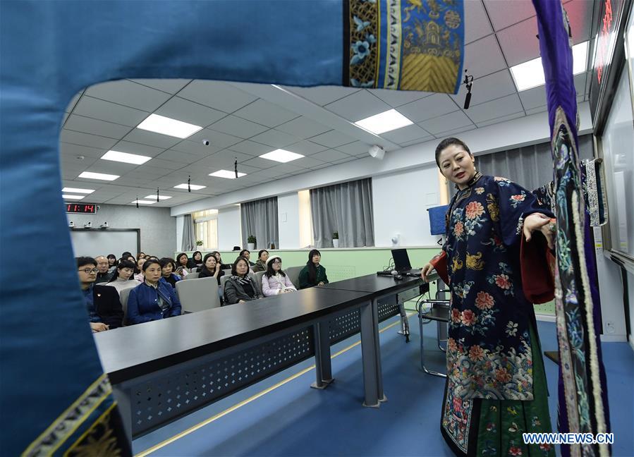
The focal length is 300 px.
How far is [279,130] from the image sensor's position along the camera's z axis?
13.0ft

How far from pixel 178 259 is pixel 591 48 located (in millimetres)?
5849

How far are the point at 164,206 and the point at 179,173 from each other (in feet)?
15.2

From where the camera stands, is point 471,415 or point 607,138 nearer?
point 471,415

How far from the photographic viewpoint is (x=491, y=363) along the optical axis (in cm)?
117

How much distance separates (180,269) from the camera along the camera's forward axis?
5.00 metres

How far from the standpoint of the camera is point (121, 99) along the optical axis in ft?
9.73

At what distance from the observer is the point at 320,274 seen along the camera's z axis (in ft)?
14.1

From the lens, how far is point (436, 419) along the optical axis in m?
1.69

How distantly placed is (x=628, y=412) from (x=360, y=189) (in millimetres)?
4621

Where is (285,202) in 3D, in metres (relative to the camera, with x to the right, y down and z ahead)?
(-0.72, -0.60, 6.97)

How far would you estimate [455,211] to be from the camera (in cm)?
130

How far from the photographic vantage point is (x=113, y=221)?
9.18m

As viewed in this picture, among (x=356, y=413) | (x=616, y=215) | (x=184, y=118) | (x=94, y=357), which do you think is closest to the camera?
(x=94, y=357)

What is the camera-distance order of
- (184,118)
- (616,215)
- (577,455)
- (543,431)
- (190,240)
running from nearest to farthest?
(577,455)
(543,431)
(616,215)
(184,118)
(190,240)

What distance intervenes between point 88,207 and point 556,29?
1047 cm

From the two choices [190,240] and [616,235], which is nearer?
[616,235]

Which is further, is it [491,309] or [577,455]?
[491,309]

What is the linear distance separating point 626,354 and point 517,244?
2391mm

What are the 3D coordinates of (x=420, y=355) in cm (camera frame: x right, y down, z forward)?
(86, 106, 250)

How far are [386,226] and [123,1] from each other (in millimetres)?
5208

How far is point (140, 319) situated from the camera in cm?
242

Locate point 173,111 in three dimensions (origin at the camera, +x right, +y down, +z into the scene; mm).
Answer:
(-1574, -1283, 3305)
